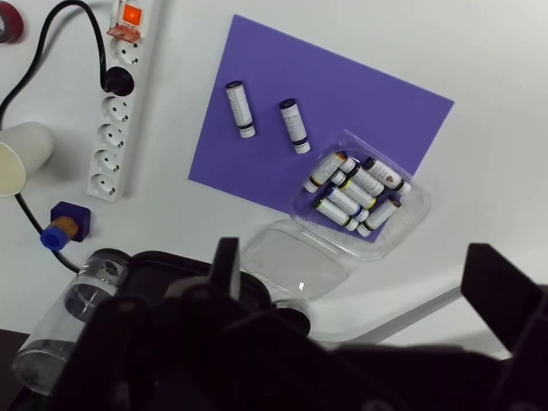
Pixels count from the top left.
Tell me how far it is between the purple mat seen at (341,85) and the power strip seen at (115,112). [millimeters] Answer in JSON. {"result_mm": 324}
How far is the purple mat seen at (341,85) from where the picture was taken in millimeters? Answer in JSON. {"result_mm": 586}
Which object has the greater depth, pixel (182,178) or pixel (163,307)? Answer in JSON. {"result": "pixel (182,178)"}
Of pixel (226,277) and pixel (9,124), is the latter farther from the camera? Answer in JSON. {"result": true}
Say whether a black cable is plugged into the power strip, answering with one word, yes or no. Yes
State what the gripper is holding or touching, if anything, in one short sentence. The gripper does not appear to be holding anything.
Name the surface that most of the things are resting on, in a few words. A white tabletop
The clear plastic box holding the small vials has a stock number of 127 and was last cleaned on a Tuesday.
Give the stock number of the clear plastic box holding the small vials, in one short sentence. The stock number of the box is 127.
